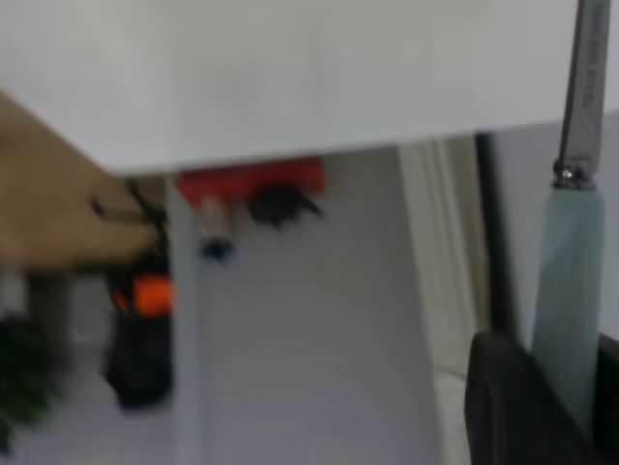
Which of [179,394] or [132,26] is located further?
[179,394]

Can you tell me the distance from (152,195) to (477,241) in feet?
5.334

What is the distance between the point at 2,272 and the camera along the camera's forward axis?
122.98 inches

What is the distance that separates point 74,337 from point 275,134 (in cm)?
265.9

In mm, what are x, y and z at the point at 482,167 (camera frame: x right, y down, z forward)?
(369, -161, 1323)

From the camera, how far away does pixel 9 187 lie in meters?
2.365

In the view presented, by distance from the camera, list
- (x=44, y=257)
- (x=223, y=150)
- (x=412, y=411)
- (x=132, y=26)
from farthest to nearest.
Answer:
1. (x=44, y=257)
2. (x=412, y=411)
3. (x=223, y=150)
4. (x=132, y=26)

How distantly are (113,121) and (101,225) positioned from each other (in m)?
2.447

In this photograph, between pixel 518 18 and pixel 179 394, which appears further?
pixel 179 394

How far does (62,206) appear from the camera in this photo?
261.2 centimetres

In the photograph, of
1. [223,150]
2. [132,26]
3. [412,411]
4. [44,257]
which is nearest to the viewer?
[132,26]

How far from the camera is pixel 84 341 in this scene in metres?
2.979

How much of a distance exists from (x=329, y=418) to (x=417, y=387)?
25.4 cm

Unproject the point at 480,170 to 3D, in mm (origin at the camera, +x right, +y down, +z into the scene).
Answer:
(366, -155, 1328)

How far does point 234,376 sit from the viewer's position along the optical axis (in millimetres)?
1663

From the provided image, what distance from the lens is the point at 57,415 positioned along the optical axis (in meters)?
2.894

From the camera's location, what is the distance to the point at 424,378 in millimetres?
1612

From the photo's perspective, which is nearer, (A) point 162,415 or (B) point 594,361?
(B) point 594,361

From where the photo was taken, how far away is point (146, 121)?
23.88 inches

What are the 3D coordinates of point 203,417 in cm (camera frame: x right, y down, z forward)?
(-31.2, 49.4, 165.5)

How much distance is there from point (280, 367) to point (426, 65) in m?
1.234

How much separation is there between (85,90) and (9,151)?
5.891 ft

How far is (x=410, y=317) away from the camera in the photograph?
5.373ft
